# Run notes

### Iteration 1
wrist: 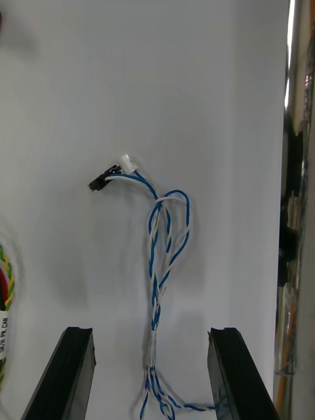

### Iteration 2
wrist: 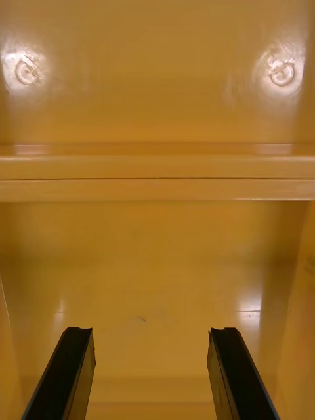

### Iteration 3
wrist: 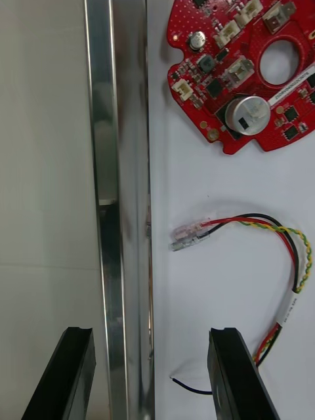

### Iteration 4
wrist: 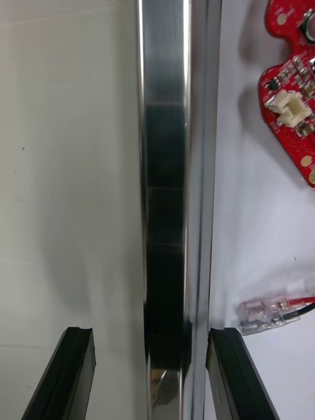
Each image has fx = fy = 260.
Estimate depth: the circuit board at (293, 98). 6.5 cm.
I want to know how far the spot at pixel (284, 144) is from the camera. 7.6 cm.
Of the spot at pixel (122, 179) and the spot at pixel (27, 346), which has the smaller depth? The spot at pixel (122, 179).
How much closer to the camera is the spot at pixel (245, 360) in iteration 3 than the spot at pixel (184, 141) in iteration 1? 2.4 cm.
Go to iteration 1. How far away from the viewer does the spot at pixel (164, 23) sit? 9.8 cm.
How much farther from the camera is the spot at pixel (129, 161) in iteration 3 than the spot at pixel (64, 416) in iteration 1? 5.2 cm.
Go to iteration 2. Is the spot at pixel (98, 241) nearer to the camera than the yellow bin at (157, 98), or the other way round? The yellow bin at (157, 98).
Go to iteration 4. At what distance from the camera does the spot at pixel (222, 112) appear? 8.1 cm.
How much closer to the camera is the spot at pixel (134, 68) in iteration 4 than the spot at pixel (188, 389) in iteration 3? 10.1 cm.
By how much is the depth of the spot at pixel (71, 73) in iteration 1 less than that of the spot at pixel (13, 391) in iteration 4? 3.0 cm.
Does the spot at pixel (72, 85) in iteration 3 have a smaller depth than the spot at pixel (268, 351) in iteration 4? No.
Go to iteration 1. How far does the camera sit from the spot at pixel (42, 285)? 11.5 cm.
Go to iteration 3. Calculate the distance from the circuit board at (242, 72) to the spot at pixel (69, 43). 8.4 cm.
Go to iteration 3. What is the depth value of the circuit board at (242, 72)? 11.6 cm.
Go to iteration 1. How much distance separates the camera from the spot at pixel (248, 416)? 6.5 cm.
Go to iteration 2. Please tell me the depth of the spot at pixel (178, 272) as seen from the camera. 26.1 cm.
